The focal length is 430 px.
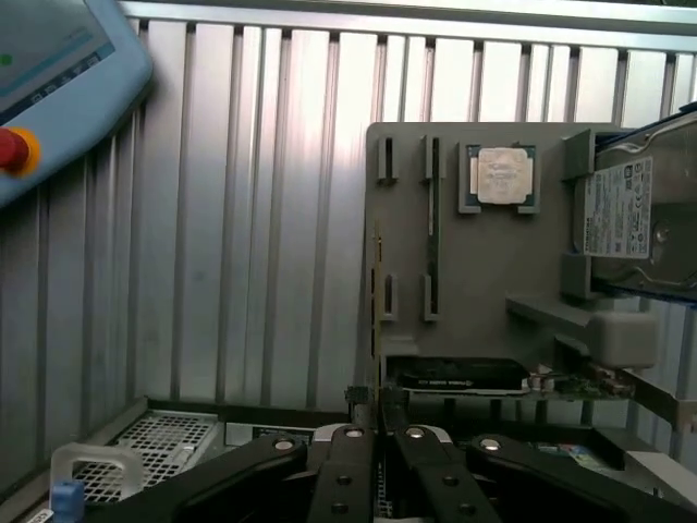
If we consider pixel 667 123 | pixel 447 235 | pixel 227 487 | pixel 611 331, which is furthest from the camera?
pixel 447 235

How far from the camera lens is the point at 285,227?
1.185 feet

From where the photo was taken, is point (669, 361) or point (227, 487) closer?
point (227, 487)

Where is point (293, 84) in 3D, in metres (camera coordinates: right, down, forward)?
(-0.045, -0.152, 0.357)

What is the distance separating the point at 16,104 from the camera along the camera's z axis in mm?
325

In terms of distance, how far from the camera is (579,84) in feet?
1.155

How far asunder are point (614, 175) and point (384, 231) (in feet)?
0.549

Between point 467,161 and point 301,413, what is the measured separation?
0.803ft

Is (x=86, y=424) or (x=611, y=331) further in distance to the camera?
(x=86, y=424)

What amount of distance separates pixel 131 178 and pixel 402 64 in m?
0.247

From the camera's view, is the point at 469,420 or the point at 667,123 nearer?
the point at 667,123

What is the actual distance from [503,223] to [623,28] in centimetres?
19.3

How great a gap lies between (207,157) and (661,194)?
32.4 cm

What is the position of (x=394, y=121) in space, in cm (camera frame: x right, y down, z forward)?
(3.9, -12.1, 35.6)

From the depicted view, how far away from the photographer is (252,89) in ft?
1.171

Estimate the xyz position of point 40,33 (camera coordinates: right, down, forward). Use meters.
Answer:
(-0.235, -0.179, 0.325)

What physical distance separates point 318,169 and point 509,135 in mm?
158

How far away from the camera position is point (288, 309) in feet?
1.195

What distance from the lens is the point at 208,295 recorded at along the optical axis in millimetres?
364

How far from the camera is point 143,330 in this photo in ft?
1.200

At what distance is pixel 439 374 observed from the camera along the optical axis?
0.955 feet

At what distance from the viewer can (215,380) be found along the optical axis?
36.7 cm

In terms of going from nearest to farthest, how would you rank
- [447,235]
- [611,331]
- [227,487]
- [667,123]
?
[227,487] < [611,331] < [667,123] < [447,235]
